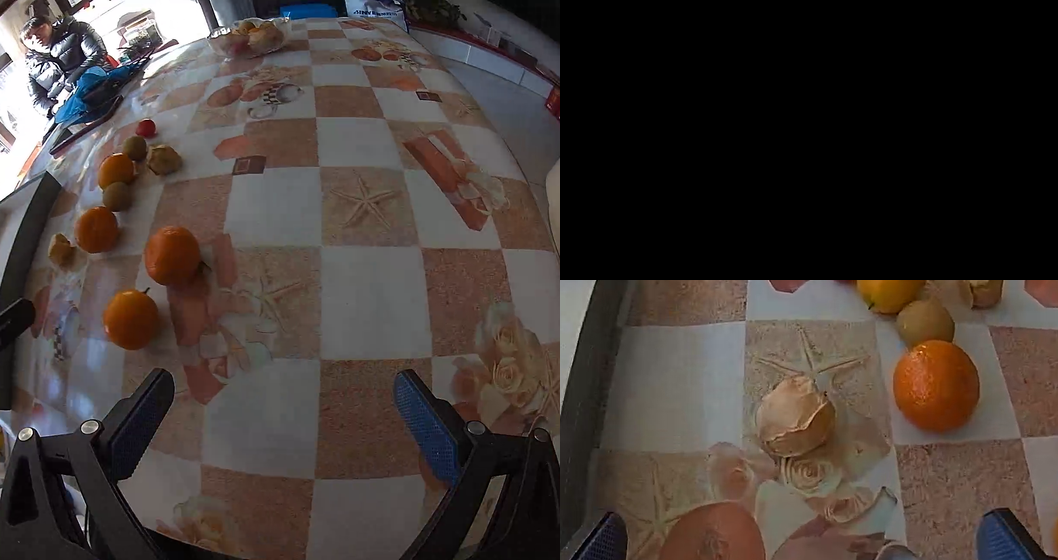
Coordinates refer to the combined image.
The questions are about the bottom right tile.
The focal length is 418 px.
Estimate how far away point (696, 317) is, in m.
0.200
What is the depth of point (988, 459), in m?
0.169
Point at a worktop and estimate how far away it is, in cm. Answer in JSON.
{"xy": [702, 353], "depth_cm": 19.0}
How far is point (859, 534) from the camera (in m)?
0.152
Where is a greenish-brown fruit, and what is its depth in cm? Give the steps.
Pixel: (924, 322)
Edges: (897, 326), (952, 317)
Size in pixels = √((952 − 897)² + (326 − 317)²) = 56 px
True size ≈ 2.6 cm
Depth = focal length × true size / size in pixels = 418 × 2.6 / 56 = 19.4 cm
